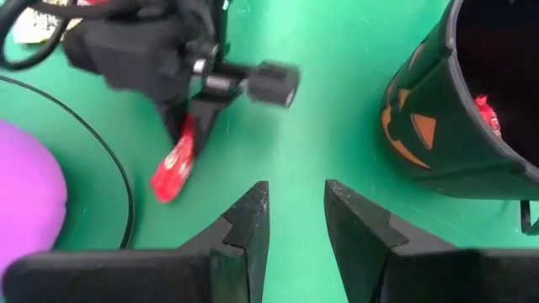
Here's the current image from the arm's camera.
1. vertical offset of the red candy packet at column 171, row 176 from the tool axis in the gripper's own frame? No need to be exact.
Go 5 centimetres down.
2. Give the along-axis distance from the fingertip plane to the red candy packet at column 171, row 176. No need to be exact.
13 centimetres in the pointing direction.
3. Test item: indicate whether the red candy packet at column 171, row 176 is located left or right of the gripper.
Hmm, left.
